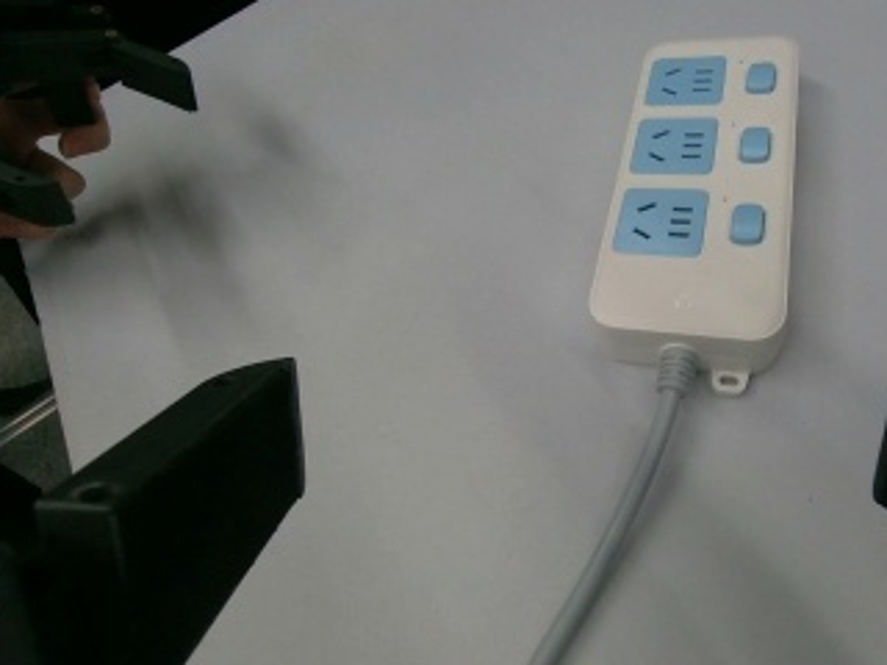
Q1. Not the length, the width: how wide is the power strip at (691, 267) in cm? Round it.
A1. 7 cm

